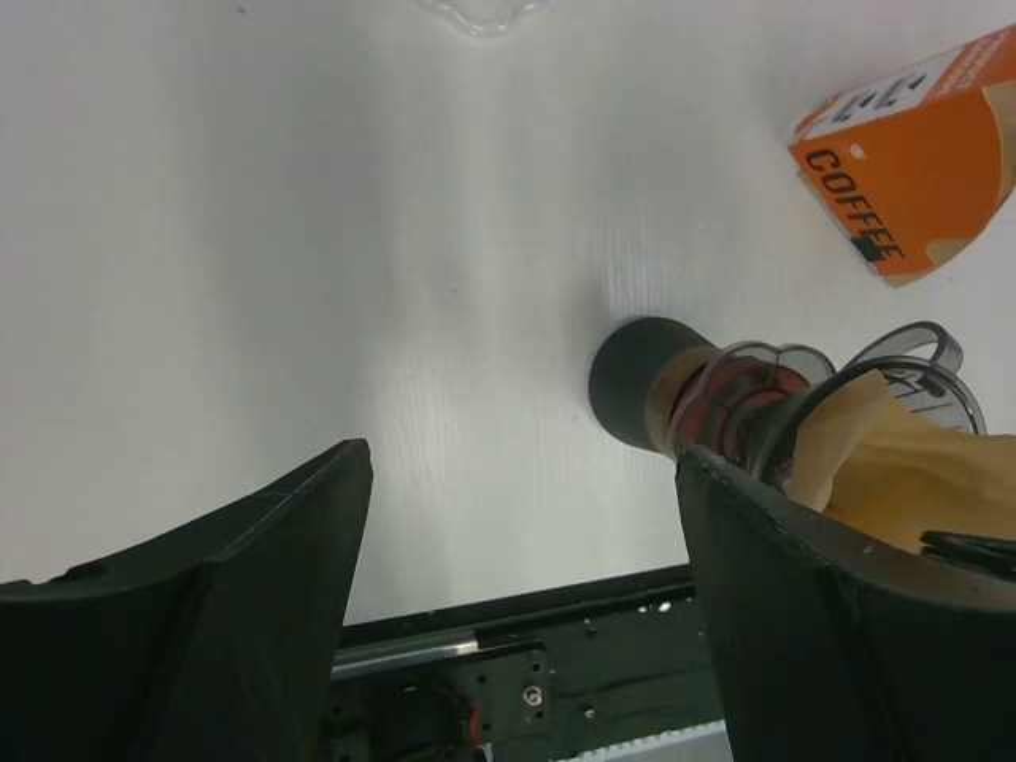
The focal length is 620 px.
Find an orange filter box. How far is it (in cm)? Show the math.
Position in the image: (908, 154)
Edges: (897, 73), (965, 244)
Size in pixels = sqrt((965 - 897)**2 + (244 - 73)**2) = 184 px
Actual size ~ 11.1 cm
Distance from the camera = focal length * actual size / size in pixels = 620 * 11.1 / 184 = 37.4 cm
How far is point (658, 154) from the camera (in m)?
0.402
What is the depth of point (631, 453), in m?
0.442
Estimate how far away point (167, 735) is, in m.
0.070
